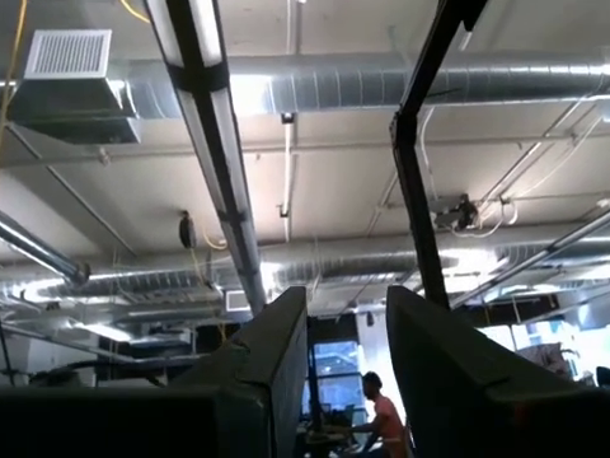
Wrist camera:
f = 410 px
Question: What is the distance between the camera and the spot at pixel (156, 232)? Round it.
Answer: 14 feet.

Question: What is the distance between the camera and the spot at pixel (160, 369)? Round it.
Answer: 18 feet.

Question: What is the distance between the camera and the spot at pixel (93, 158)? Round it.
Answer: 10 feet.

